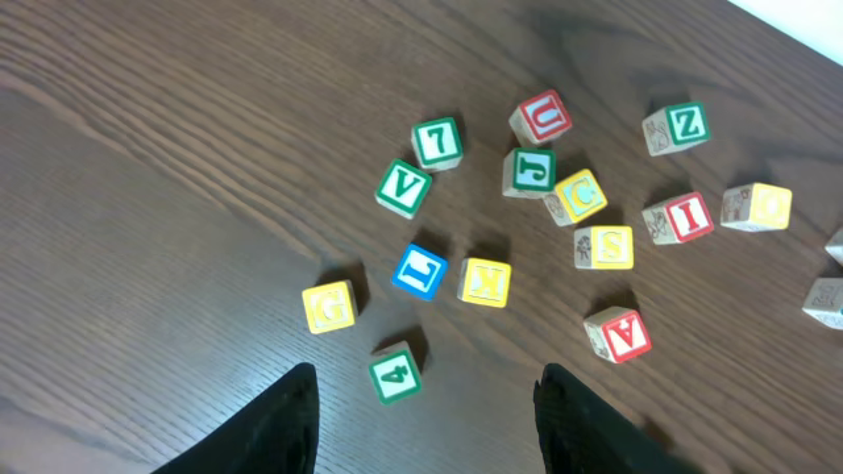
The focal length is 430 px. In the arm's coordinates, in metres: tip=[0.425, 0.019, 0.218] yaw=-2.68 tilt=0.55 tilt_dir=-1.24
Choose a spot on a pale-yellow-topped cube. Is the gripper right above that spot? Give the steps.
Pale-yellow-topped cube: pixel (329, 298)
Going straight down, the gripper lands at: (397, 310)
Gap right in the picture ≈ -0.047 m
Gap up in the picture ≈ 0.010 m
Picture right, in the arm's axes = (cos(yaw), sin(yaw)) = (cos(-2.68), sin(-2.68)) = (-0.895, -0.445)
Picture up, in the arm's axes = (-sin(yaw), cos(yaw)) = (0.445, -0.895)
Move = gap right × picture right + gap up × picture up = -0.047 × (-0.895, -0.445) + 0.010 × (0.445, -0.895) = (0.047, 0.012) m
New position = tip + move = (0.425, 0.019) + (0.047, 0.012) = (0.472, 0.031) m
Distance to move = √(0.047² + 0.012²) = 0.049 m
Lined up (within 0.02 m)? 0.049 ≥ 0.02, so no
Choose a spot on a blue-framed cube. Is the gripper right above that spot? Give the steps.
Blue-framed cube: pixel (423, 267)
Going straight down, the gripper lands at: (397, 310)
Gap right in the picture ≈ 0.016 m
Gap up in the picture ≈ 0.030 m
Picture right, in the arm's axes = (cos(yaw), sin(yaw)) = (cos(-2.68), sin(-2.68)) = (-0.895, -0.445)
Picture up, in the arm's axes = (-sin(yaw), cos(yaw)) = (0.445, -0.895)
Move = gap right × picture right + gap up × picture up = 0.016 × (-0.895, -0.445) + 0.030 × (0.445, -0.895) = (-0.001, -0.034) m
New position = tip + move = (0.425, 0.019) + (-0.001, -0.034) = (0.424, -0.015) m
Distance to move = √((-0.001)² + (-0.034)²) = 0.034 m
Lined up (within 0.02 m)? 0.034 ≥ 0.02, so no
